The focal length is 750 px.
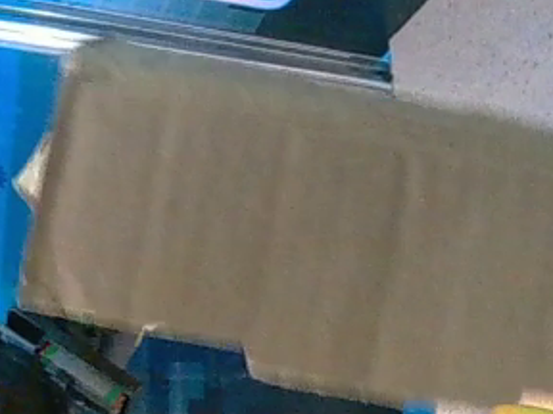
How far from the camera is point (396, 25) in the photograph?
2.789 feet

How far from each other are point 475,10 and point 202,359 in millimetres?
429

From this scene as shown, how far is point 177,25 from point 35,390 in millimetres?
578

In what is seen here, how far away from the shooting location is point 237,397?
0.74 metres

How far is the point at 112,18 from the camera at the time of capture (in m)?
0.80

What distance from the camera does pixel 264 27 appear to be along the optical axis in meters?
0.84

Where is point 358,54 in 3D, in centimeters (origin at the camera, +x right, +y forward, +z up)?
(9.7, 90.0, 18.3)

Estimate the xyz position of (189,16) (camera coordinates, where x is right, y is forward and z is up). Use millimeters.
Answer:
(-96, 812, 210)

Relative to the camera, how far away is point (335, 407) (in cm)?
78.1

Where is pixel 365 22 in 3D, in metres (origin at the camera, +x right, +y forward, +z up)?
(0.099, 0.843, 0.209)

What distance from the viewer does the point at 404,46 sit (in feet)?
2.77

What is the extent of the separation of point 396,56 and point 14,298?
1.597ft

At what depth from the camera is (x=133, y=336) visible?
36.7 centimetres

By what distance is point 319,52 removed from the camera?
88.3cm

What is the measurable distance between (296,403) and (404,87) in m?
0.36

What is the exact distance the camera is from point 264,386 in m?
0.76
